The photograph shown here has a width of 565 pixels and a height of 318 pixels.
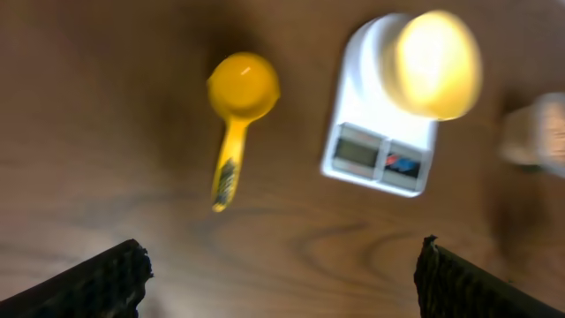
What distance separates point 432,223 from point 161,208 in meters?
0.355

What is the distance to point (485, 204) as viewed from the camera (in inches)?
17.84

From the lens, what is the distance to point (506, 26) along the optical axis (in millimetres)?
500

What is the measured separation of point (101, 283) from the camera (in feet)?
0.250

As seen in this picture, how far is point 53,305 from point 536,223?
668 mm

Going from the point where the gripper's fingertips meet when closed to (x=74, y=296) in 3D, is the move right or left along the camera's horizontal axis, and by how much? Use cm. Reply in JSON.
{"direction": "left", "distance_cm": 4.9}

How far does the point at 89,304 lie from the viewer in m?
0.073

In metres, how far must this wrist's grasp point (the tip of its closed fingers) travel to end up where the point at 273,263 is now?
0.232

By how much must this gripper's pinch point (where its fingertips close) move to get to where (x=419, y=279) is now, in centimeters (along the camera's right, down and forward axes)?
(4.8, 0.8, 0.4)

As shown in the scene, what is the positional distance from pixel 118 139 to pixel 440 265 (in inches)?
10.65

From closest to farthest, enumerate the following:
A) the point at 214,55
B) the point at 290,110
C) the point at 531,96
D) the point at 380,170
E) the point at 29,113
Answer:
1. the point at 29,113
2. the point at 214,55
3. the point at 290,110
4. the point at 380,170
5. the point at 531,96

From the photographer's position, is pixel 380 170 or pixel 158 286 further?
pixel 380 170

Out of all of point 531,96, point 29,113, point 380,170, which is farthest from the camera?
point 531,96

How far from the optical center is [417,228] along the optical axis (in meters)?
0.394

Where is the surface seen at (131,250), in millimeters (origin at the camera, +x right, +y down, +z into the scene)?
(-49, 29, 91)

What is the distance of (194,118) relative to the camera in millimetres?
289

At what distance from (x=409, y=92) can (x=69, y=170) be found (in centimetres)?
32.6

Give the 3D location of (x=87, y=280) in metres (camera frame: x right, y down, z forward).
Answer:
(-0.049, 0.030, 0.071)

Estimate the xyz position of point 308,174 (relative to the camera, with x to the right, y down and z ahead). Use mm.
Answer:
(28, 18, 335)

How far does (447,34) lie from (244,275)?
0.352m

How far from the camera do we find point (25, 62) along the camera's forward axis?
23.8 cm

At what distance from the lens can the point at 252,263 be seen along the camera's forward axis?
0.304 metres

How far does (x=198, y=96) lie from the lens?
291mm

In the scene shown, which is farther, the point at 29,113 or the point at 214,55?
the point at 214,55

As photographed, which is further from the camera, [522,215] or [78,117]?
[522,215]

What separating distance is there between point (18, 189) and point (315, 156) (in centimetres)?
27.7

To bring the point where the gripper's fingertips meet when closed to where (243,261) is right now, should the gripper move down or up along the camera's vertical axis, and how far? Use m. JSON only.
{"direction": "down", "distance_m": 0.074}
